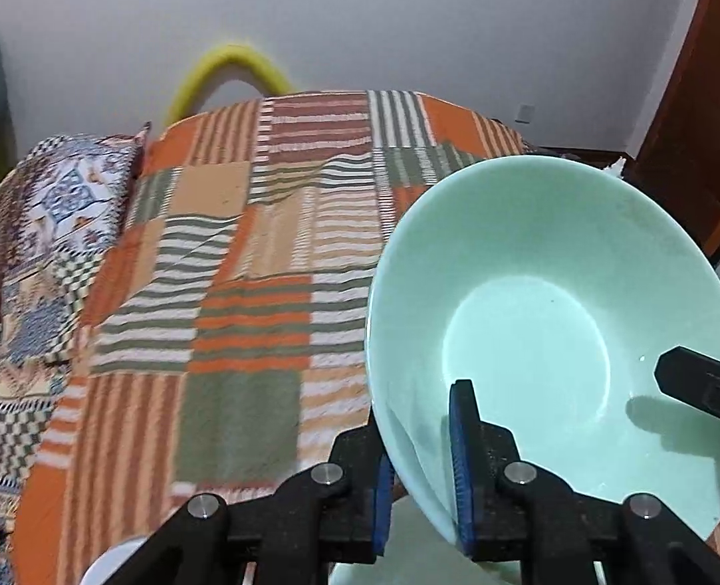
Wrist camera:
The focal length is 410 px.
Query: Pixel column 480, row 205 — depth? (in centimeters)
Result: 14.0 cm
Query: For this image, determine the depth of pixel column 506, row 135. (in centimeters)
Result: 75.0 cm
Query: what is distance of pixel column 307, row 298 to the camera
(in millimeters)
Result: 398 mm
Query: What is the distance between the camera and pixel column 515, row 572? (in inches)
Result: 2.8 in
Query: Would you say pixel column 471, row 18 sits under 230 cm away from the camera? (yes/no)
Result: Yes
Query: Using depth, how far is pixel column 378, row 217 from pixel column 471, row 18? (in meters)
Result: 1.266 m
